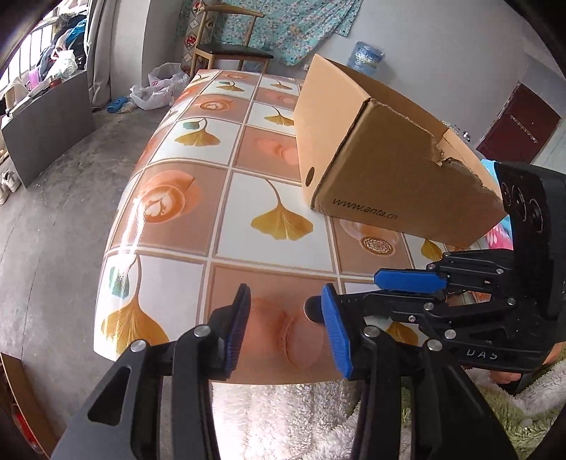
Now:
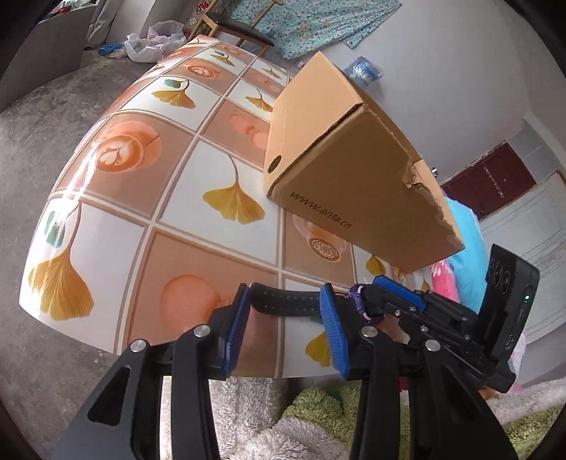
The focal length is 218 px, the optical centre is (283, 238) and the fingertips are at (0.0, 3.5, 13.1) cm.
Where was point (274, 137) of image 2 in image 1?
[302, 149]
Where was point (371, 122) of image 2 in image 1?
[384, 114]
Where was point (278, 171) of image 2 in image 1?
[314, 182]
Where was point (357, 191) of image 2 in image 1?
[393, 182]
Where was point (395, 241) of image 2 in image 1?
[443, 220]
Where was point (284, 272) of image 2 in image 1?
[343, 276]
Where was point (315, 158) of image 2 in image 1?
[345, 162]
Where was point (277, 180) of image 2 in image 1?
[316, 192]
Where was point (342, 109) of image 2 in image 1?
[354, 110]
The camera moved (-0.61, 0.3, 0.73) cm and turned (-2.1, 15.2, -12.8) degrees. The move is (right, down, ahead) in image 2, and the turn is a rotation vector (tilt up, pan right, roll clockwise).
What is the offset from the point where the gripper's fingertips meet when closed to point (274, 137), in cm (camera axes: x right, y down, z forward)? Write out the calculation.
Same point in image 1: (302, 149)
Lens distortion: small
Without the rotation = (302, 149) rotated by (2.1, -15.2, 12.8) degrees = (265, 140)
Disparity in x = 265 − 274 = -9 px, too small to triangulate
Depth ≈ 21.3 cm
Right of the camera ≈ -1.0 cm
Down from the camera ≈ -10.7 cm
Offset = (right, down, depth) − fingertips = (-1.0, -10.7, 21.3) − (0.0, 3.5, 13.1) = (-1.0, -14.2, 8.2) cm
Between the fingers? no
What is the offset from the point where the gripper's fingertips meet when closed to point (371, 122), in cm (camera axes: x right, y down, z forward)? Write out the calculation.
Same point in image 1: (384, 114)
Lens distortion: too large to triangulate
Depth ≈ 11.2 cm
Right of the camera ≈ 5.4 cm
Down from the camera ≈ -7.1 cm
Offset = (right, down, depth) − fingertips = (5.4, -7.1, 11.2) − (0.0, 3.5, 13.1) = (5.4, -10.6, -1.9) cm
Between the fingers? no
